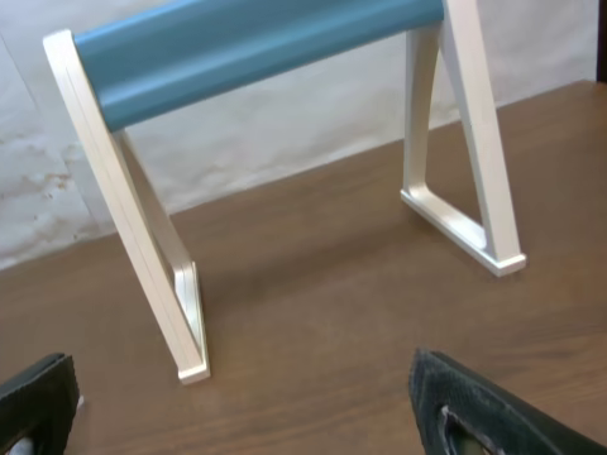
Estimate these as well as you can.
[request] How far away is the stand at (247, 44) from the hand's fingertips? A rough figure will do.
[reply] 26 centimeters in a straight line.
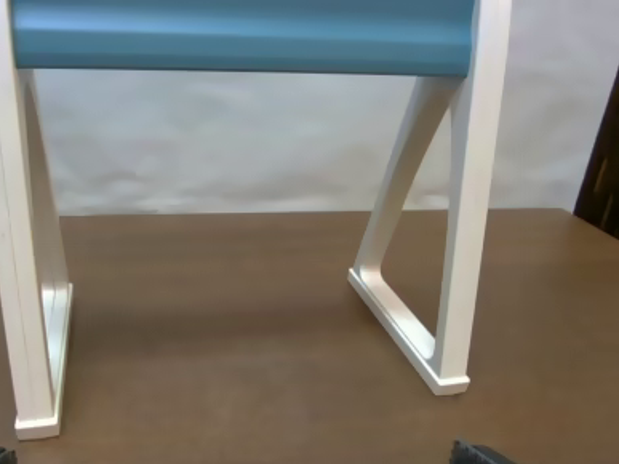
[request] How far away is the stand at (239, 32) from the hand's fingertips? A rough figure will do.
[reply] 25 centimeters in a straight line.
